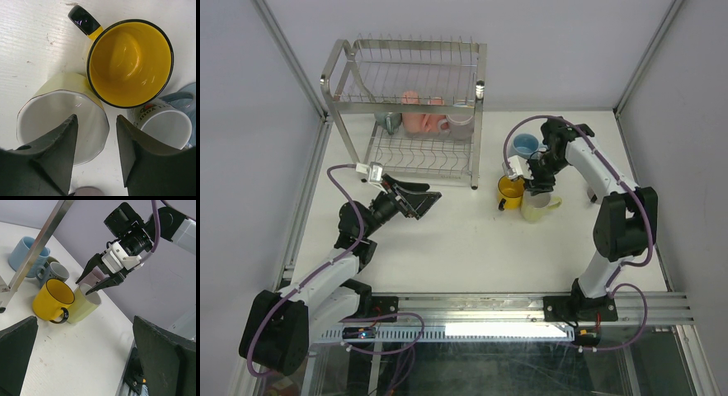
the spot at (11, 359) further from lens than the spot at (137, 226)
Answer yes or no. no
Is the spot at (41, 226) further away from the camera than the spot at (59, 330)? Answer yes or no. yes
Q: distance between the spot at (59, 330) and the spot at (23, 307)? 11.5cm
